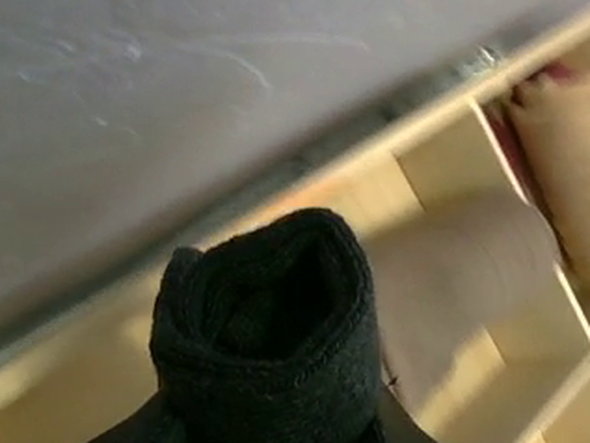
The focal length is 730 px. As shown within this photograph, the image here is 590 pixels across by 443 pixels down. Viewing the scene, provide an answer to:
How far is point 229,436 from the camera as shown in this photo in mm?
101

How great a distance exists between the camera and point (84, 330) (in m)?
0.17

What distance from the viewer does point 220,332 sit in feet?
0.39

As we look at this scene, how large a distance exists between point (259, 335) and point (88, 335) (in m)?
0.07

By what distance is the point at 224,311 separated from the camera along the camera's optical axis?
119 mm

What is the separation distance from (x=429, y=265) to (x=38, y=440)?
0.13 m

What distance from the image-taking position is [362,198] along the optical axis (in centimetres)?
28.5

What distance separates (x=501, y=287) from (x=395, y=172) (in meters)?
0.08

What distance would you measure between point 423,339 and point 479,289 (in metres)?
0.03

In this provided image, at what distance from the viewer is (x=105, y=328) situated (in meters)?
0.17

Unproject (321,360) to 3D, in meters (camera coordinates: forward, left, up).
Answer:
(0.098, -0.004, -0.019)

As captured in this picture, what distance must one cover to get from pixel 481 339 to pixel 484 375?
15 millimetres

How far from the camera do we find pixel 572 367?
0.889ft

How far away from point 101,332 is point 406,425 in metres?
0.09

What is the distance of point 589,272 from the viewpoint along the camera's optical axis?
294 millimetres

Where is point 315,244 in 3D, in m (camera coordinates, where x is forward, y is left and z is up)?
(0.117, -0.003, -0.004)

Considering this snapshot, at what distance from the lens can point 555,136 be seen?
0.942 ft

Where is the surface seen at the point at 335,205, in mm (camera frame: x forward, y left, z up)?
(277, -16, 5)
